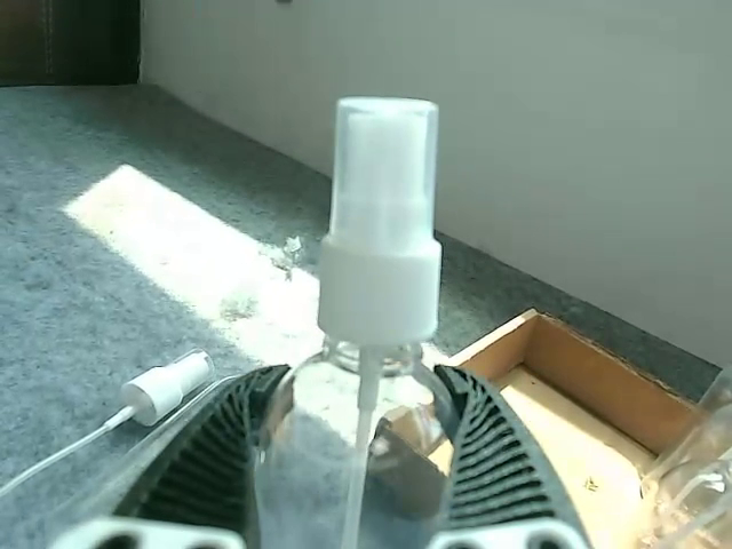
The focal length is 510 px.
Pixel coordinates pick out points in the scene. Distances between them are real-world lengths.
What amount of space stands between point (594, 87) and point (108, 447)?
1.295 feet

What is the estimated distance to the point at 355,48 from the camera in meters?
0.50

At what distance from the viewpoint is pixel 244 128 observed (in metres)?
0.61

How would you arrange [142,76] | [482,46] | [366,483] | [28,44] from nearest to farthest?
1. [366,483]
2. [482,46]
3. [28,44]
4. [142,76]

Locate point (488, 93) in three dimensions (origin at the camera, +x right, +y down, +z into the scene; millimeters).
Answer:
(94, -155, 440)

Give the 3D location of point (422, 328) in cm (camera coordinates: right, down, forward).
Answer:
(0.9, 1.1, 10.1)

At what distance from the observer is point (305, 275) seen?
38.3 cm

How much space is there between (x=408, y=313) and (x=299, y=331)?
23.6cm

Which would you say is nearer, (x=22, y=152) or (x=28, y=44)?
(x=22, y=152)

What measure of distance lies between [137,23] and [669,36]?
1.981ft

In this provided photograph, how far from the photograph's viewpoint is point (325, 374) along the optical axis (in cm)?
10.4

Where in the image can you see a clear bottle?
(367, 422)

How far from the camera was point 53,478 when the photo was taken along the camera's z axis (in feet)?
0.69

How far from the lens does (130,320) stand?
30.0 cm

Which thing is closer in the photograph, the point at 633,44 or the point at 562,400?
the point at 562,400

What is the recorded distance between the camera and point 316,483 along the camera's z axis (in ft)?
0.31

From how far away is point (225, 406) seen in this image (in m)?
0.10

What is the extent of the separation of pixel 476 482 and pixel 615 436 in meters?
0.26
